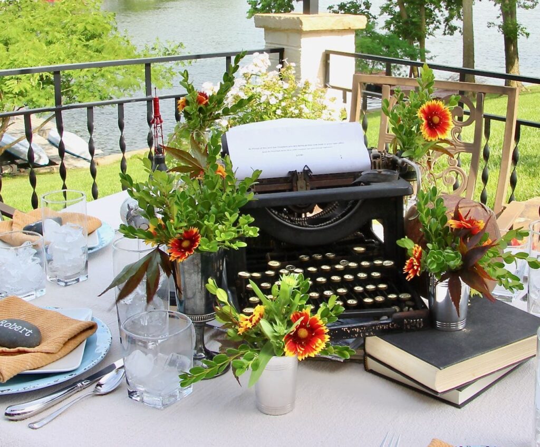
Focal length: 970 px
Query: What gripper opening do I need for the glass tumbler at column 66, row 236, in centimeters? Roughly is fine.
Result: 8
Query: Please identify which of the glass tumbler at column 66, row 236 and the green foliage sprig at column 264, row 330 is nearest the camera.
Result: green foliage sprig
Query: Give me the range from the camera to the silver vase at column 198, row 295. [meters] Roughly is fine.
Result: 1.57
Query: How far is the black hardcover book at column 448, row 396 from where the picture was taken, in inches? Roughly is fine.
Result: 57
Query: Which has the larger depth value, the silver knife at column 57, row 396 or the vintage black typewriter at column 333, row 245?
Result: vintage black typewriter
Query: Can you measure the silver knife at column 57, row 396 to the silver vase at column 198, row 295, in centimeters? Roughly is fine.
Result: 27
